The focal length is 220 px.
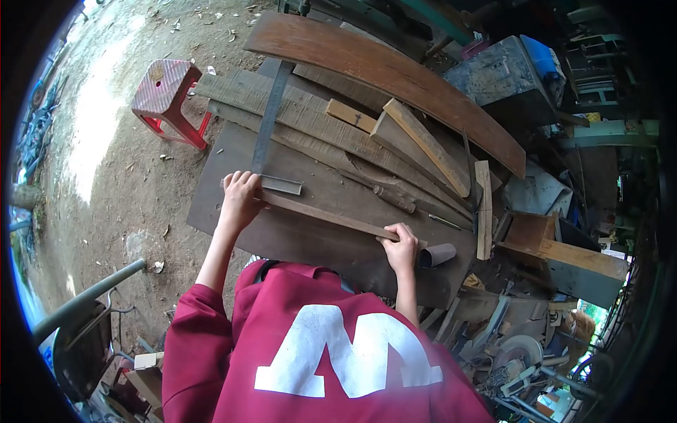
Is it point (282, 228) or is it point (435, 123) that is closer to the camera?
point (282, 228)

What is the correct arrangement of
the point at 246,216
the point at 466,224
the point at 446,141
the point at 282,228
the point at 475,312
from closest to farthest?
the point at 246,216, the point at 282,228, the point at 446,141, the point at 466,224, the point at 475,312

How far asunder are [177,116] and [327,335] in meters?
1.013

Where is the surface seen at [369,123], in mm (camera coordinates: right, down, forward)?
(65, -205, 471)

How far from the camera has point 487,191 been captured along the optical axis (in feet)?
1.789

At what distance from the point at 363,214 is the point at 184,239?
3.924 ft

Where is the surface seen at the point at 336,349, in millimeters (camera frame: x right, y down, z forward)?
(-4, 143, 193)

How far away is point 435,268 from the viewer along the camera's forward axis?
586 millimetres

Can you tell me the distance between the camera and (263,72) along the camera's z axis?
1.421ft

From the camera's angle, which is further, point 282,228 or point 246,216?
point 282,228

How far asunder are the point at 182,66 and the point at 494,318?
2.080 metres

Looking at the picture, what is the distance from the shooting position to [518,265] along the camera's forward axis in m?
1.877

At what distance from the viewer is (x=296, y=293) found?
0.818ft

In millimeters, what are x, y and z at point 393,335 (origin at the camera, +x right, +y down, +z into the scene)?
(62, 145, 220)

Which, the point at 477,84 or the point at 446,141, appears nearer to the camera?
the point at 446,141

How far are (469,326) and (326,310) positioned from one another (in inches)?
46.01

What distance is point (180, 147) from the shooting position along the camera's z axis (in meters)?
1.027

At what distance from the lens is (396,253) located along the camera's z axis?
0.431 m

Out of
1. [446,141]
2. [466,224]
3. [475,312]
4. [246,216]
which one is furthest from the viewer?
[475,312]

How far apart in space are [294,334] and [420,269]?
1.593 feet

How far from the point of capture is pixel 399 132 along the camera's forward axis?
447mm

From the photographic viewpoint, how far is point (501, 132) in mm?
557

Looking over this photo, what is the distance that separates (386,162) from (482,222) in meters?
0.370
